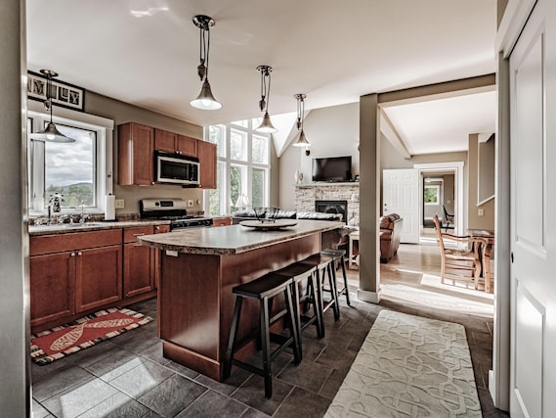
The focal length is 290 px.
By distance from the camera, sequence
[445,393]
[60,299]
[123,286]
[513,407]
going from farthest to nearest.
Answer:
[123,286]
[60,299]
[445,393]
[513,407]

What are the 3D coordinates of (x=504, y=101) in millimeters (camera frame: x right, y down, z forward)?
(1267, -600, 1601)

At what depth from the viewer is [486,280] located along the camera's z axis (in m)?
3.59

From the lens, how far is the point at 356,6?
1854 mm

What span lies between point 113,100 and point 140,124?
42 cm

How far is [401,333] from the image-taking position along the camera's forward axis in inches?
99.8

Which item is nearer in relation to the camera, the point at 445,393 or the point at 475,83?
the point at 445,393

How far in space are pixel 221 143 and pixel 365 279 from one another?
5.09m

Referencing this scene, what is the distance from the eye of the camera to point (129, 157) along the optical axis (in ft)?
11.9

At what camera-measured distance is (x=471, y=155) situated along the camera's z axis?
593 centimetres

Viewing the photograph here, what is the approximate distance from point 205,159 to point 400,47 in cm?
329

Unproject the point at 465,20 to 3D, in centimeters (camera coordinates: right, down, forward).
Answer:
(130, -130, 198)

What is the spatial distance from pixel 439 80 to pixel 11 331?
3.59 meters

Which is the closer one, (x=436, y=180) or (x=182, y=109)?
(x=182, y=109)

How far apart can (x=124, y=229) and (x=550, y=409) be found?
3416 mm

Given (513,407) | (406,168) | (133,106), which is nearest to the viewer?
(513,407)

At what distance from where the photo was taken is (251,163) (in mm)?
8286

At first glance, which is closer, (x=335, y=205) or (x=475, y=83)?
(x=475, y=83)

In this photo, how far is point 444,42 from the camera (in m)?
2.26

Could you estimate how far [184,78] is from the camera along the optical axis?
3.04 meters

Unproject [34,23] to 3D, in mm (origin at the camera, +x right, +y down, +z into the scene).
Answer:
(-1712, -1300, 2068)

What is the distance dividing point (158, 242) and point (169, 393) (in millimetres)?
907

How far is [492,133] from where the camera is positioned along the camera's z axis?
5584 mm
